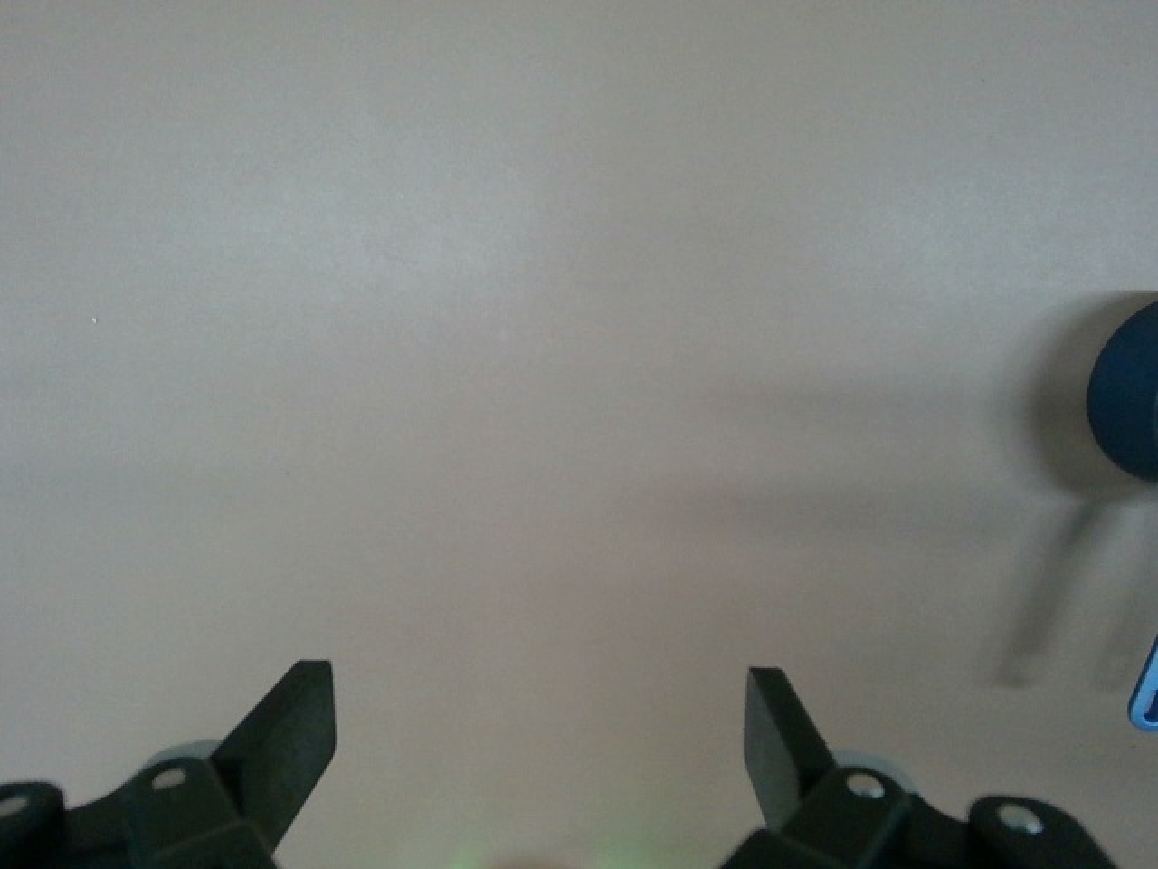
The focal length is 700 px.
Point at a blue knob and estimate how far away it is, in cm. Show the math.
Position in the image: (1124, 381)
Edge pixels: (1122, 324), (1122, 467)
Size in pixels = 467 - 324 = 143 px
True size ~ 11.5 cm
Depth = focal length * true size / size in pixels = 700 * 11.5 / 143 = 56.3 cm
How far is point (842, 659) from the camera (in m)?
0.63
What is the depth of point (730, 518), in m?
0.61
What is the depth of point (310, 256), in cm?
57.6
